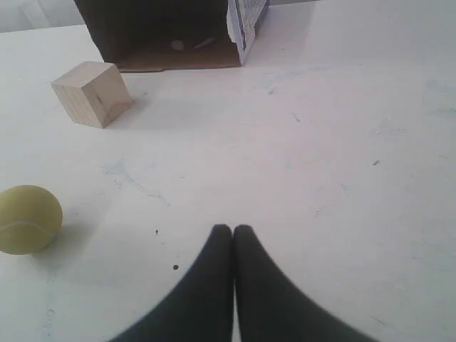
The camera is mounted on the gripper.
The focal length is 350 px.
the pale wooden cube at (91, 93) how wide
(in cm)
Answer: I'd estimate 8.5 centimetres.
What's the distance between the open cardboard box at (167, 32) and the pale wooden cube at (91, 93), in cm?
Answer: It's about 29.0 centimetres.
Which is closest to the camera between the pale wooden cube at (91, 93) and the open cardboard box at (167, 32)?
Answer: The pale wooden cube is in front.
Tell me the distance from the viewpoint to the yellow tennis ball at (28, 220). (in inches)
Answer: Roughly 11.1 inches from the viewpoint.
